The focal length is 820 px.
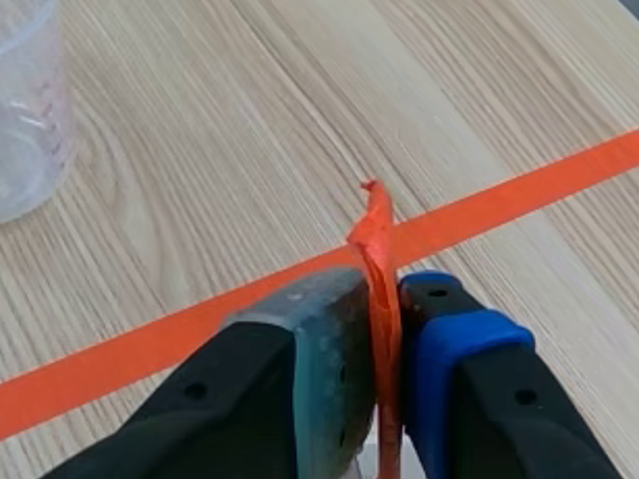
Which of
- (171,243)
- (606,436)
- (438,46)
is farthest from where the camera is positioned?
(438,46)

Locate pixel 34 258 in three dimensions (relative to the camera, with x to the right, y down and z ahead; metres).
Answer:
(-0.106, 0.008, 0.329)

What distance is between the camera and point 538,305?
13.36 inches

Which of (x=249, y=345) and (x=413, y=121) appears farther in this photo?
(x=413, y=121)

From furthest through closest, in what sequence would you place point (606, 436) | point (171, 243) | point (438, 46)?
point (438, 46) > point (171, 243) > point (606, 436)

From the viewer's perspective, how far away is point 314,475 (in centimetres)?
11.1

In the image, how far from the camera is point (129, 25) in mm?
408

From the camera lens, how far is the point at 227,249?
0.340 m

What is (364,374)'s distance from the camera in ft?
0.403

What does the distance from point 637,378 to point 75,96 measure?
0.272 m

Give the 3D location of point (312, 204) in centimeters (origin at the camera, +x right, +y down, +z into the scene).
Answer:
(-0.2, -1.5, 35.9)

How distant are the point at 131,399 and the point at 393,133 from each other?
0.171 metres

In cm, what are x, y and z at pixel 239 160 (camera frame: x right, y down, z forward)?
(-3.4, -3.4, 36.8)

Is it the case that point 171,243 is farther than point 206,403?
Yes

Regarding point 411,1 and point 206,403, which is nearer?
point 206,403

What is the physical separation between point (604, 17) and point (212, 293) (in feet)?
0.949

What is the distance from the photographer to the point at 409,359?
0.378 ft

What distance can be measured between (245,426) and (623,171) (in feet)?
1.133

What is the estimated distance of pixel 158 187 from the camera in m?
0.355

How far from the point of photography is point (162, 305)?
1.058 ft

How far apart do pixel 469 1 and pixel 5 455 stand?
0.324 metres

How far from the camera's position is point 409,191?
0.369 meters

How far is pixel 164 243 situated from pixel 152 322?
0.036 m
